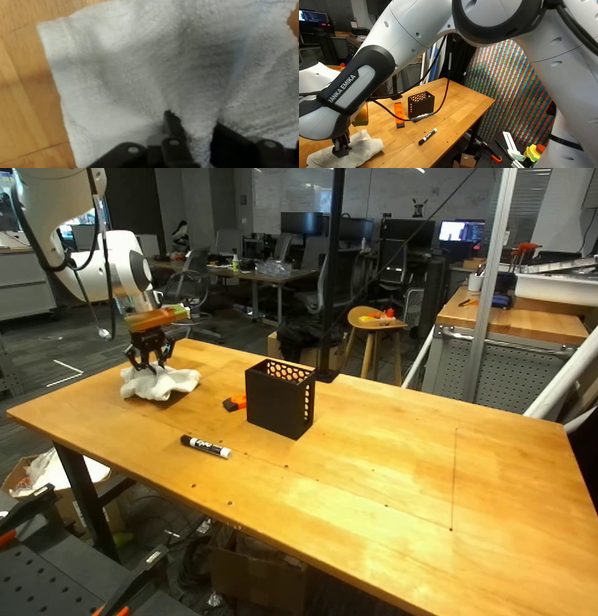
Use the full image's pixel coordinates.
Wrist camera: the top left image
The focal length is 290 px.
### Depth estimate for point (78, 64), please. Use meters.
Its depth is about 0.183 meters.

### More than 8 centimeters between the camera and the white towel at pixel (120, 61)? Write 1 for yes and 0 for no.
1

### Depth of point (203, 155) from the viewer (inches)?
Somewhere near 5.7 inches.

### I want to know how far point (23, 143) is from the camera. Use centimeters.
It's about 22.3 centimeters away.

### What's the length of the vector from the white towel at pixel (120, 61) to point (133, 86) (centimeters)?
Estimated: 1.8 centimeters.

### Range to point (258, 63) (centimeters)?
I'd estimate 17.1 centimeters.

